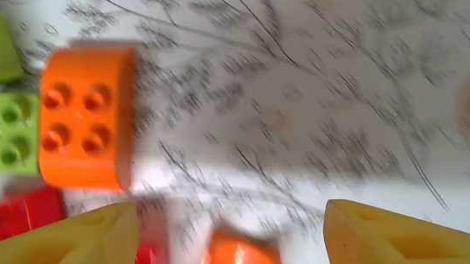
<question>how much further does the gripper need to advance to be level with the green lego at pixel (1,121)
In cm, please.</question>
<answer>Around 4.3 centimetres</answer>
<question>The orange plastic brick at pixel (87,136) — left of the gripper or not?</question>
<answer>Yes</answer>
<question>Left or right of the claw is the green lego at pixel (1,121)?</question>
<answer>Left</answer>
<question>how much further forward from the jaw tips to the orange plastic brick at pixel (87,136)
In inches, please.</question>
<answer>Around 1.6 inches</answer>
